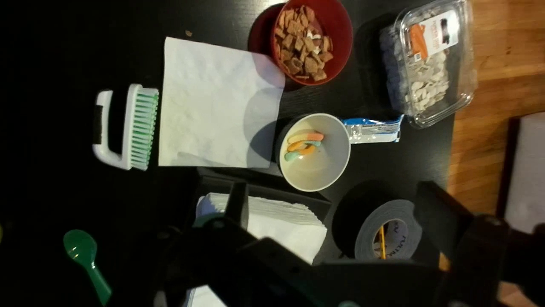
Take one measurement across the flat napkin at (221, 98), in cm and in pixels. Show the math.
Actual size ≈ 16.7 cm
Opposite edges: (218, 166), (225, 47)
Size in pixels = √((225 − 218)² + (166 − 47)²) = 119 px
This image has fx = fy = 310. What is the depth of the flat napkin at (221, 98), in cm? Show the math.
Distance = focal length × actual size ÷ size in pixels = 310 × 16.7 ÷ 119 = 43.5 cm
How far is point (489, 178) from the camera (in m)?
1.91
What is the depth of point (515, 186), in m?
1.86
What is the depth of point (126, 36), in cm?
37.8
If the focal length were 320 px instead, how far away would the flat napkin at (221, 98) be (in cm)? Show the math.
Distance = focal length × actual size ÷ size in pixels = 320 × 16.7 ÷ 119 = 44.9 cm
